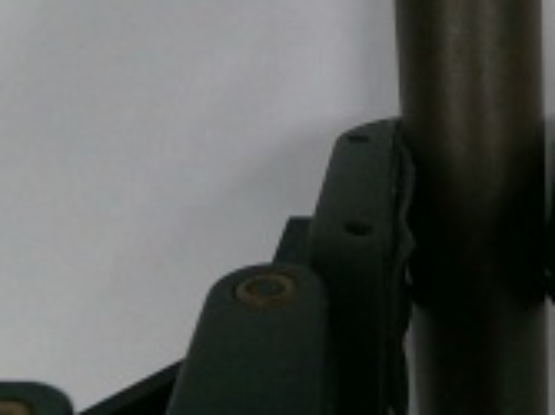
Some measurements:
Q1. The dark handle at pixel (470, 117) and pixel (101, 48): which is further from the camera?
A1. Pixel (101, 48) is further away.

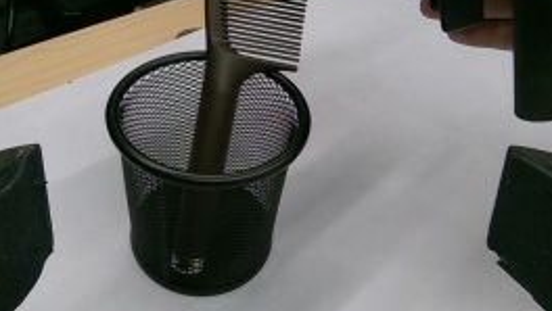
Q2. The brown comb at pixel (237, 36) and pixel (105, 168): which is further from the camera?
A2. Pixel (105, 168) is further away.

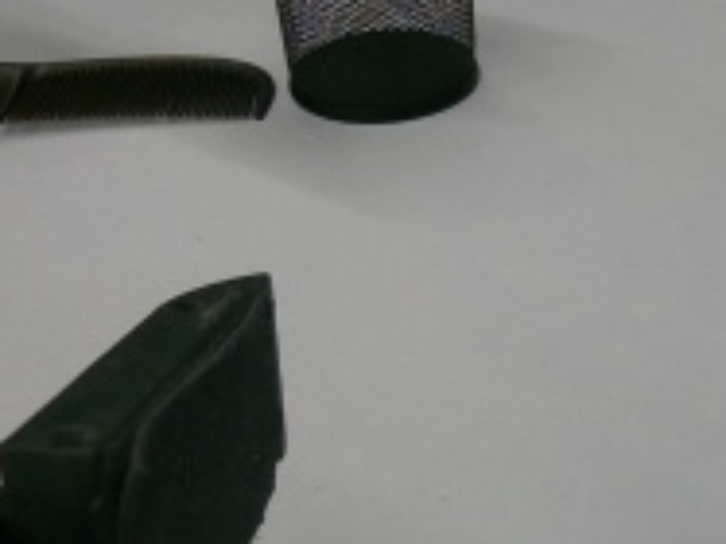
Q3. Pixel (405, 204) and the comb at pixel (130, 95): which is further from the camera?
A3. The comb at pixel (130, 95) is further away.

